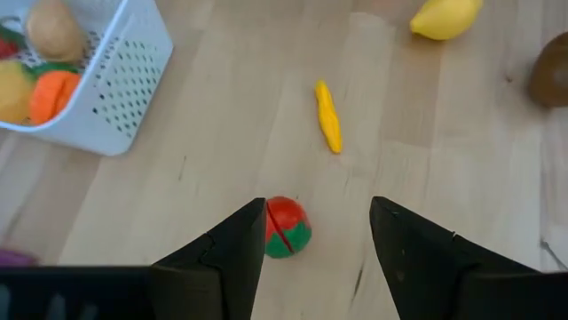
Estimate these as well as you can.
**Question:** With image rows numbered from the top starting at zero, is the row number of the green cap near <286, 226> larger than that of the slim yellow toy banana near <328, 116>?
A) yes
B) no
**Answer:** A) yes

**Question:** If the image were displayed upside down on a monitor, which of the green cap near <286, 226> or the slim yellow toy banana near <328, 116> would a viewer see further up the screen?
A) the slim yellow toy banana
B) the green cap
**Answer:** B) the green cap

